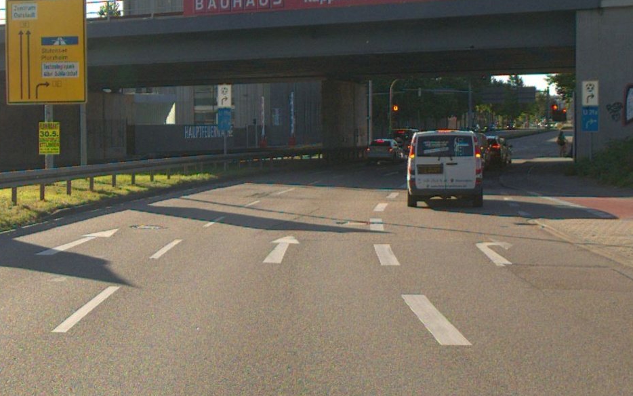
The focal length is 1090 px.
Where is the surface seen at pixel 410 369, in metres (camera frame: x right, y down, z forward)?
(0.68, 1.19, 8.12)

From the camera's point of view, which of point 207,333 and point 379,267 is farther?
point 379,267

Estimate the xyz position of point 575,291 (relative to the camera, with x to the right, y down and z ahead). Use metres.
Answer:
(2.98, 1.02, 13.08)

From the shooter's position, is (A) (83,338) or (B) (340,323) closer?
(A) (83,338)

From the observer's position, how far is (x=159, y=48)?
52.5 meters

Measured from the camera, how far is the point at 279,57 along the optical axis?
5010cm

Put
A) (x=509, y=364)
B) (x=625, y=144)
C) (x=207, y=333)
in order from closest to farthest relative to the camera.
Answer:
1. (x=509, y=364)
2. (x=207, y=333)
3. (x=625, y=144)

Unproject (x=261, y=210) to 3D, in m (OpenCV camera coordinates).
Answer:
(-1.41, 0.30, 27.78)

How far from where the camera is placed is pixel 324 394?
721 cm

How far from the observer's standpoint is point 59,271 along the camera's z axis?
13711 millimetres

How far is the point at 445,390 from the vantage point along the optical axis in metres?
7.51

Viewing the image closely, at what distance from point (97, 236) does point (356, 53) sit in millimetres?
31082

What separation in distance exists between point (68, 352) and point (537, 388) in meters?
3.45

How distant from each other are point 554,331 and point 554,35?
36888 mm

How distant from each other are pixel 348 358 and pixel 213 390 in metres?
1.62

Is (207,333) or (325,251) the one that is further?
(325,251)

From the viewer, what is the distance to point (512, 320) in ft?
35.3

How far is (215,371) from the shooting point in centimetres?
782

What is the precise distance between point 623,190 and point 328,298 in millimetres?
25537

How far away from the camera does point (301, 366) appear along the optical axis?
26.6 ft

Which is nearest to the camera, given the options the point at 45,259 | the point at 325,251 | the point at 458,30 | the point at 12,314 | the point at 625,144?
the point at 12,314

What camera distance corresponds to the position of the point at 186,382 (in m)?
7.44

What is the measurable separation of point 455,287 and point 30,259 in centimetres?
597
